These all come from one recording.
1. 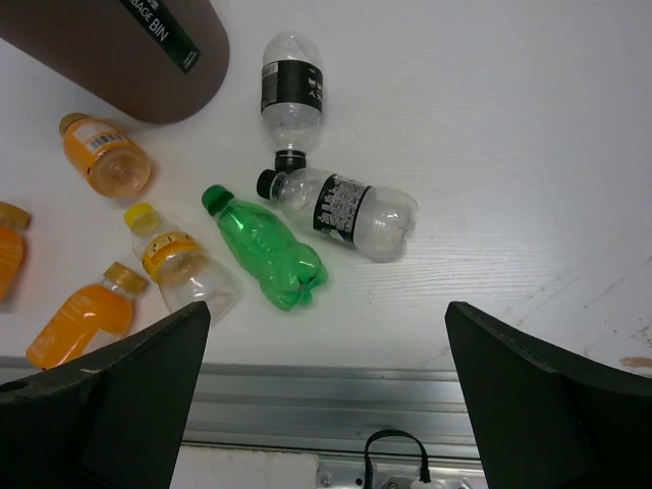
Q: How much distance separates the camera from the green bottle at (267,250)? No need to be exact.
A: It's roughly 36 cm from the lens.
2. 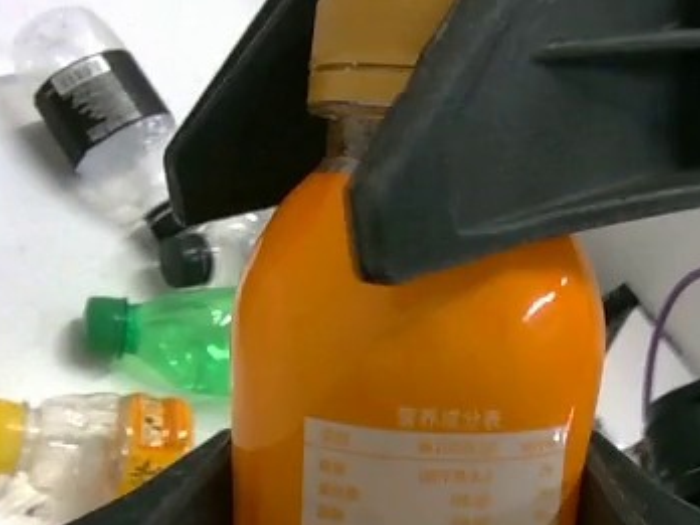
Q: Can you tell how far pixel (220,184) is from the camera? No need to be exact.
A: It's 13 cm away.
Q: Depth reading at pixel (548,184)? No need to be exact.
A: The depth is 11 cm.
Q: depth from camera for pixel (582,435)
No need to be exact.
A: Pixel (582,435) sits about 11 cm away.
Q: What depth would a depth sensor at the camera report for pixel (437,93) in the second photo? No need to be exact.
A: It's roughly 10 cm from the lens.
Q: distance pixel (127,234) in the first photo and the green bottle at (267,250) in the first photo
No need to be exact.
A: Looks like 19 cm.
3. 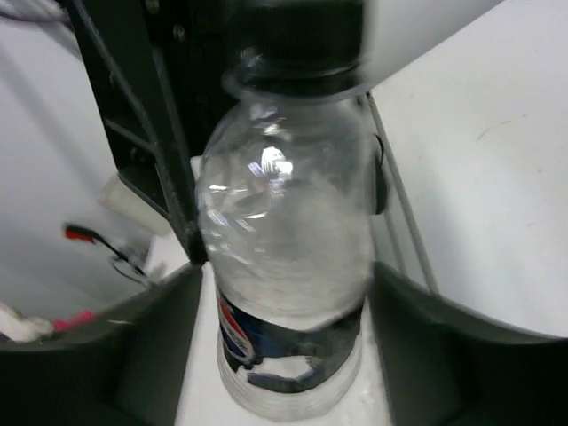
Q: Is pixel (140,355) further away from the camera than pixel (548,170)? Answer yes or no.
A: No
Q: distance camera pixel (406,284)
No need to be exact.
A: Around 11 cm.
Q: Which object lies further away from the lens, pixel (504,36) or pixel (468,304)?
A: Pixel (504,36) is further.
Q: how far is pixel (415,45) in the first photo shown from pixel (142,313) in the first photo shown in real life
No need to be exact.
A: The distance is about 41 cm.
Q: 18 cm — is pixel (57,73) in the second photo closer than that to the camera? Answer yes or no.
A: No
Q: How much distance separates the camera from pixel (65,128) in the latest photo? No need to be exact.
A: 85 cm, roughly.
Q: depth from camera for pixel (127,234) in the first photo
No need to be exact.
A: Pixel (127,234) in the first photo sits about 45 cm away.
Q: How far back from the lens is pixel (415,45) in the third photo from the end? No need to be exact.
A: It's 42 cm away.
